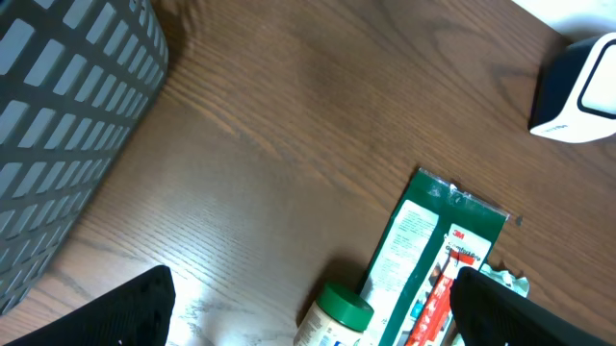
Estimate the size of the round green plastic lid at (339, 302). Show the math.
Actual size ~ 6.0 cm
Edges: (322, 292), (368, 321)
Size in pixels = sqrt((368 - 322)**2 + (321 - 292)**2) = 54 px
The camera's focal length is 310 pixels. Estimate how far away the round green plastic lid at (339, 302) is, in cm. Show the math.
Distance from the camera = focal length * actual size / size in pixels = 310 * 6.0 / 54 = 34.4 cm
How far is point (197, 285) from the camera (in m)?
0.378
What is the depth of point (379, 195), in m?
0.411
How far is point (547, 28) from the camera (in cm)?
44.6
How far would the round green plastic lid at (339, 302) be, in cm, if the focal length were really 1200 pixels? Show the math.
Distance from the camera = focal length * actual size / size in pixels = 1200 * 6.0 / 54 = 133.3 cm
